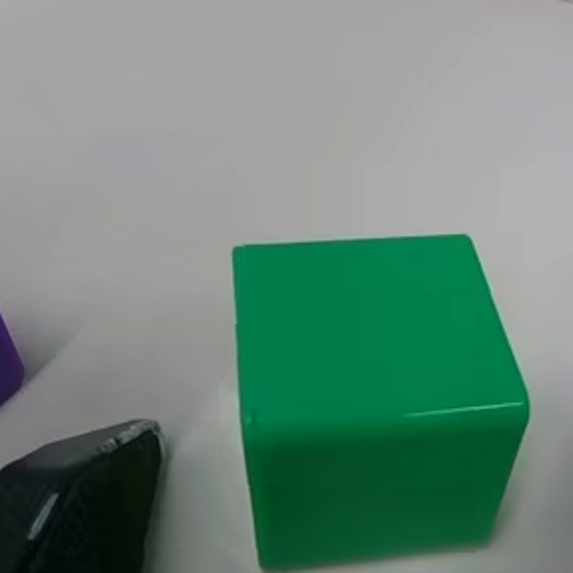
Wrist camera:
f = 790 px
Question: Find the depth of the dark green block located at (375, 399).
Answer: 80 mm.

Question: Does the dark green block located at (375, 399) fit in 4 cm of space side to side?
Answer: Yes.

